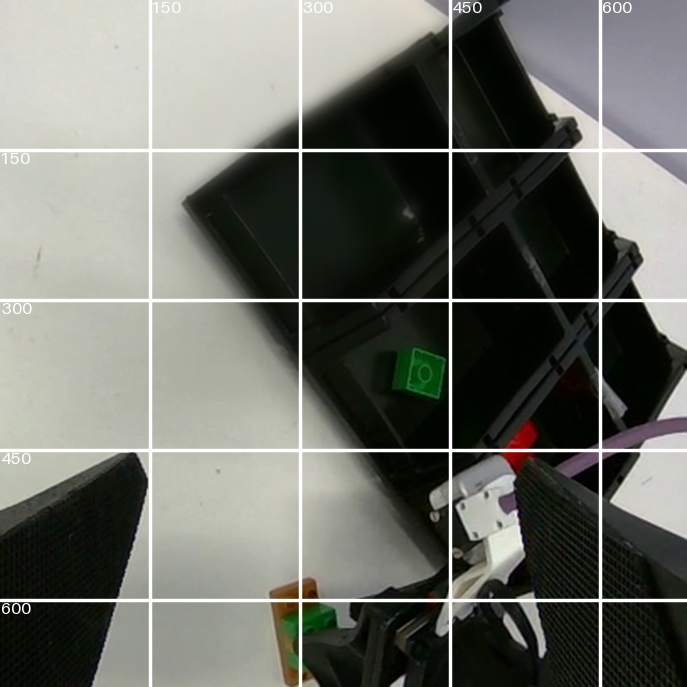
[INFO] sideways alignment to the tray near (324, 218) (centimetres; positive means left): 1.9
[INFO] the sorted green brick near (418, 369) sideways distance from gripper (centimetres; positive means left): -5.1
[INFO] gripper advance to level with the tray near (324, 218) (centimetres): 31.6
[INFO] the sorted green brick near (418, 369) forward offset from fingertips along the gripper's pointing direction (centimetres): 24.2
